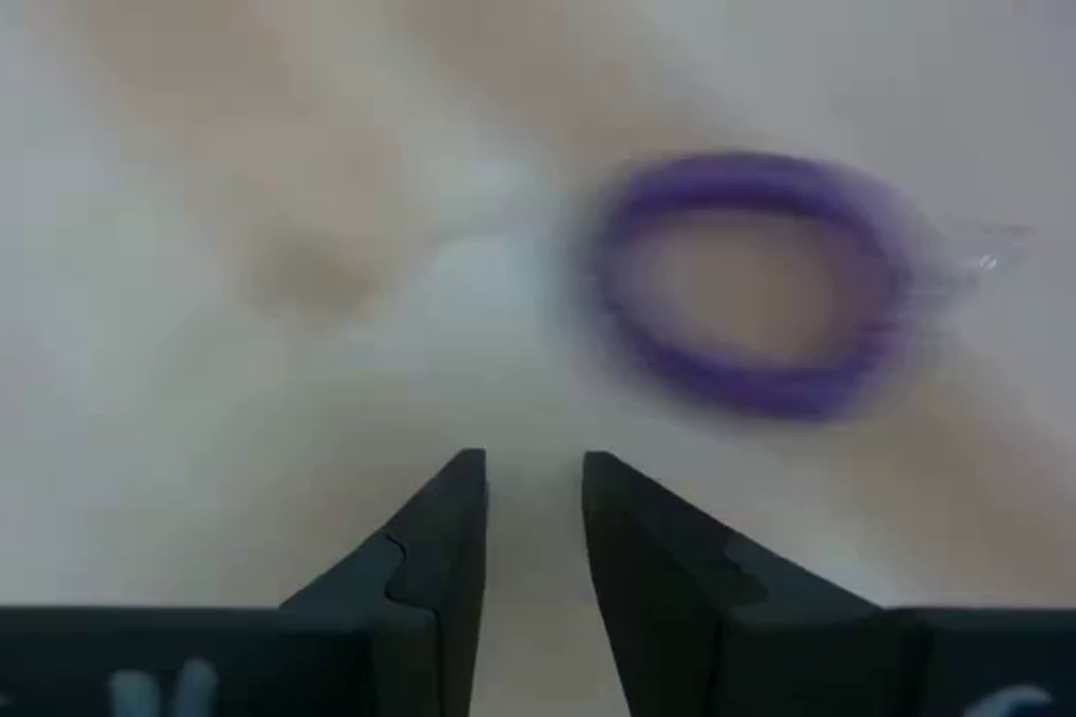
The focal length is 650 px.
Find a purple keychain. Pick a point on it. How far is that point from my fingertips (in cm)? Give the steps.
Where the fingertips would meet: at (536, 472), depth ~ 10.9 cm
Purple keychain: at (734, 180), depth ~ 11.6 cm
Forward = object depth - fingertip depth = 11.6 - 10.9 = 0.7 cm
Right of the fingertips ~ 3.6 cm
Down from the fingertips ~ -5.1 cm
Straight-line distance = sqrt(forward**2 + right**2 + down**2) = sqrt(0.7**2 + 3.6**2 + (-5.1)**2) = 6.3 cm
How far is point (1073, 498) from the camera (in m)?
0.11
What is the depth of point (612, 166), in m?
0.12
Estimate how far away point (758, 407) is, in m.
0.11
